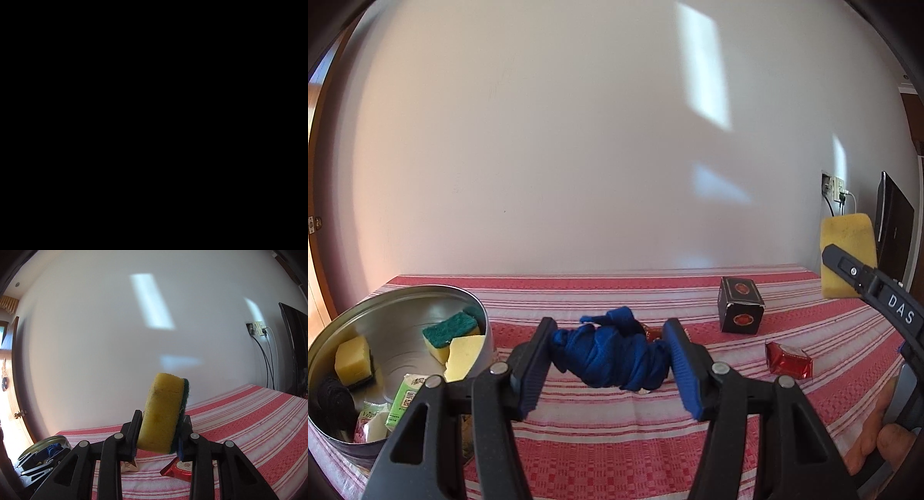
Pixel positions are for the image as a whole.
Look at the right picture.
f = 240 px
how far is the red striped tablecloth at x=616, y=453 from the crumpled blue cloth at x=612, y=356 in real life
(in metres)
0.114m

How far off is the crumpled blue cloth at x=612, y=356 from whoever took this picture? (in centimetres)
9.6cm

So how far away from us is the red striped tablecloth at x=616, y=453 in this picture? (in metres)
0.136m

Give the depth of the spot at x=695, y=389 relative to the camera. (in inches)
2.7in

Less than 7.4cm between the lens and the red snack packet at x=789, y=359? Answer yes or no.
no

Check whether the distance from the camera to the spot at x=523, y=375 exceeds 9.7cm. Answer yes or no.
no

